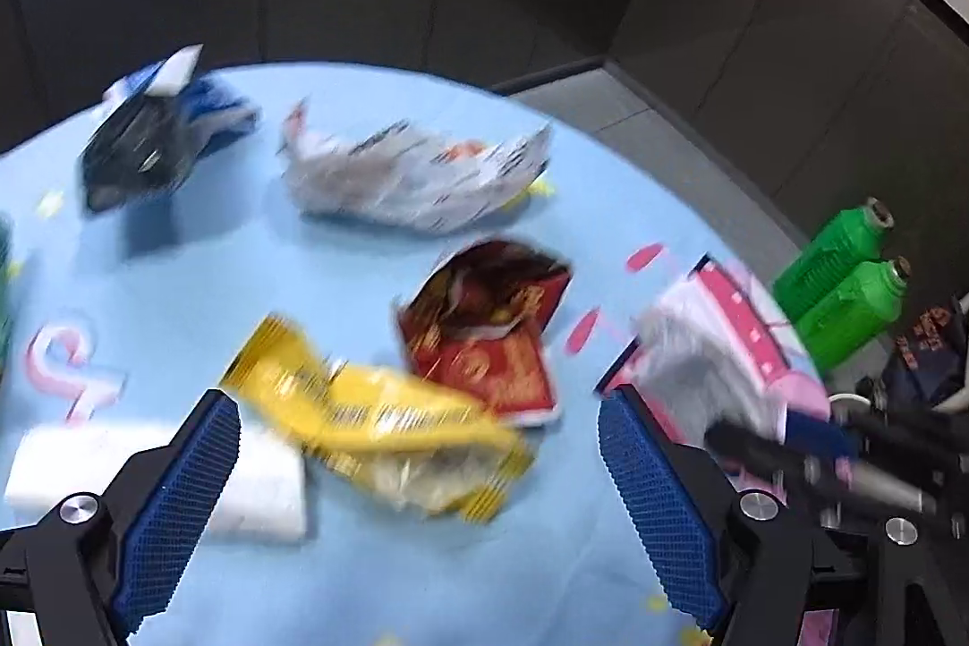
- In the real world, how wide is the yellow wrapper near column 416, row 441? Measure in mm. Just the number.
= 45
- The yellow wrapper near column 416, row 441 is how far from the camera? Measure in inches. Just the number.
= 7.1
